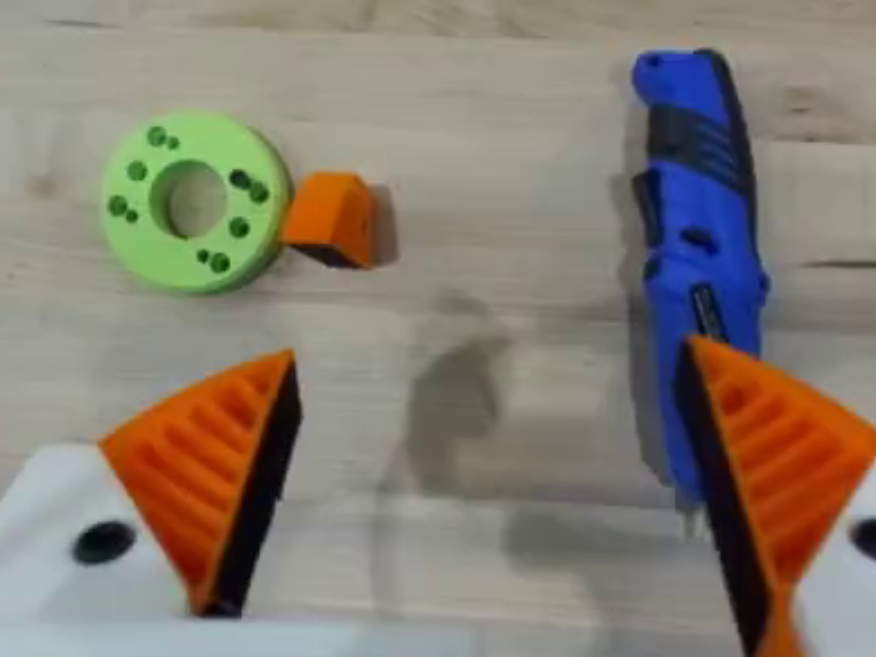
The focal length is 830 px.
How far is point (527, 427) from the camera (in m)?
0.402
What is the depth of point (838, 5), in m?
0.404
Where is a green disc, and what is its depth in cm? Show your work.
Position in the image: (211, 263)
Edge pixels: (176, 289), (211, 115)
Apparent size = sqrt((211 - 176)^2 + (289 - 115)^2) = 177 px
True size: about 8.6 cm
Distance = focal length * true size / apparent size = 830 * 8.6 / 177 = 40.3 cm
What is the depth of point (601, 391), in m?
0.401
